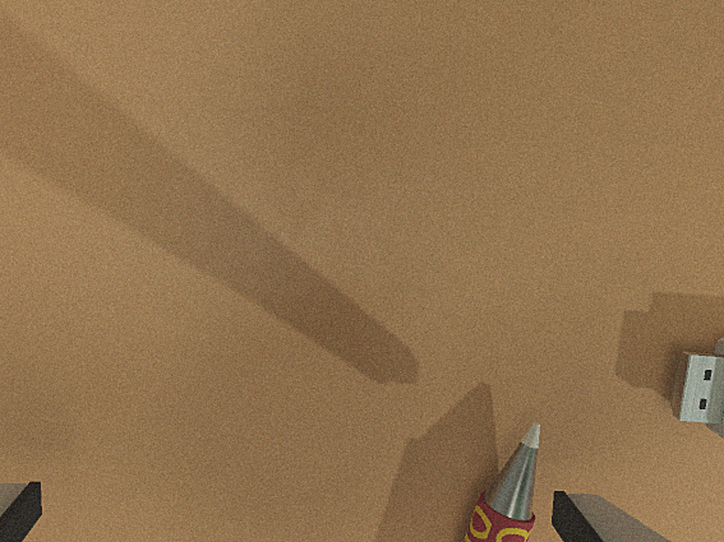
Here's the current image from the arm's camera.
Quick one: pixel column 77, row 126 or pixel column 704, row 506, which is farther out from the camera?
A. pixel column 77, row 126 B. pixel column 704, row 506
B. pixel column 704, row 506
Compute the depth of pixel column 387, row 353 in camera coordinates.
A. 147 mm B. 76 mm
A. 147 mm
How long would a straight line from pixel column 231, row 106 to pixel column 189, row 449 be?
A. 75 mm B. 49 mm
A. 75 mm
What's the spatial distance between pixel column 235, row 23 and pixel column 77, row 126?
A. 366 mm B. 39 mm C. 82 mm D. 173 mm
B. 39 mm
